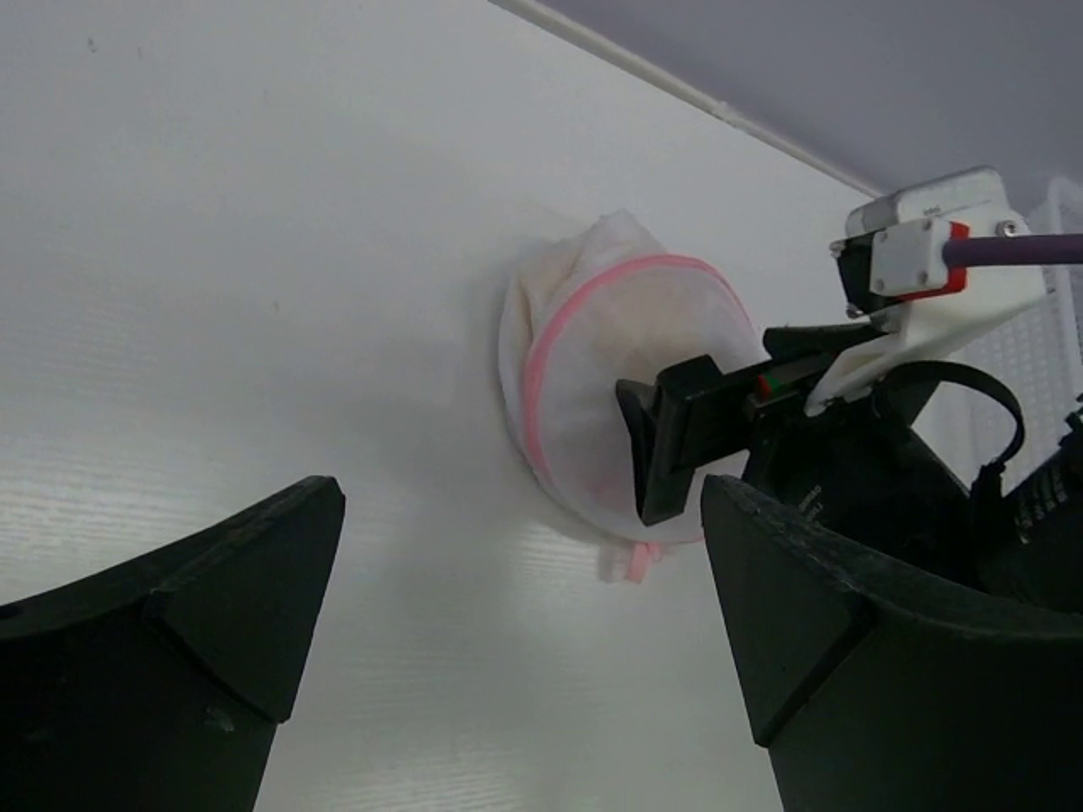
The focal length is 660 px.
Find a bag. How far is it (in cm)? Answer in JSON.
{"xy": [603, 308], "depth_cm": 33.7}
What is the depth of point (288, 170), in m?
0.336
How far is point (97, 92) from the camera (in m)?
0.297
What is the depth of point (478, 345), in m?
0.372
